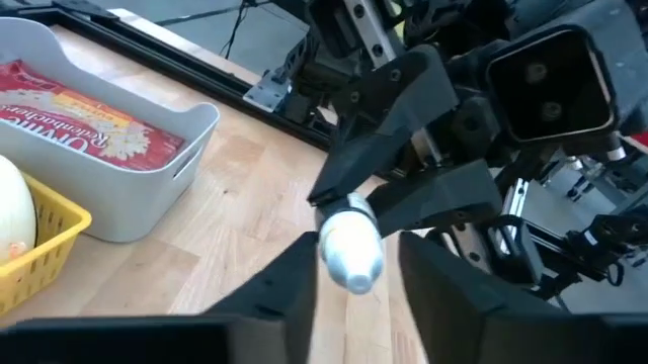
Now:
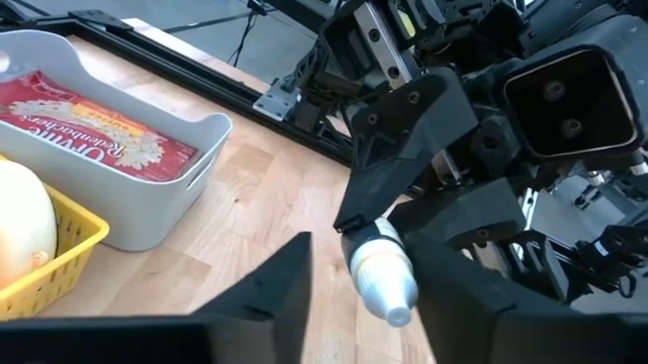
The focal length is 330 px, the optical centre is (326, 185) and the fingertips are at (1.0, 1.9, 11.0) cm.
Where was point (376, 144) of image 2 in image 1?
[357, 122]
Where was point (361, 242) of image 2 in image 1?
[331, 213]
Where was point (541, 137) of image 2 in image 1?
[521, 120]
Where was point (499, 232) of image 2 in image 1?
[477, 214]
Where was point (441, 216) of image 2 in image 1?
[417, 195]
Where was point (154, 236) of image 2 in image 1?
[140, 227]
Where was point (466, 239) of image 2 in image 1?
[444, 220]
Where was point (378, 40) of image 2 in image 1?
[362, 17]
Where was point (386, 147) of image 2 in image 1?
[366, 124]
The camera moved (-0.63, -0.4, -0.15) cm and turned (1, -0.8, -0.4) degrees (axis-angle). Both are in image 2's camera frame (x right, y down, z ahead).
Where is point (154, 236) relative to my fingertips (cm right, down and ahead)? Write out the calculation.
In image 1: (140, 227)
Lens distortion: small
Without the rotation = (140, 227) rotated by (-1, 0.8, 0.4) degrees = (145, 231)
Shift in x = 145 - 154 = -9 px, too small to triangulate
Depth ≈ 25.5 cm
Right of the camera ≈ -13.5 cm
Down from the camera ≈ 3.9 cm
From the fingertips = (right, down, depth) - fingertips = (-13.5, 3.9, 25.5) - (1.0, 1.9, 11.0) = (-14.5, 2.0, 14.5) cm
Between the fingers? no
